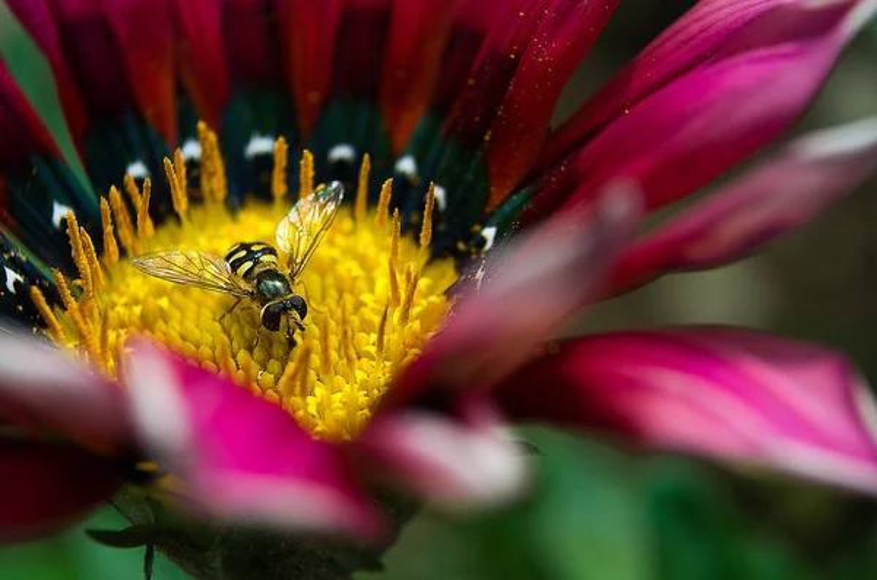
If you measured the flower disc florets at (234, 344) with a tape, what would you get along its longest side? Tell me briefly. About 2.8 cm.
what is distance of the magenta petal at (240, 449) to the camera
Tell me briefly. Around 10.2 cm.
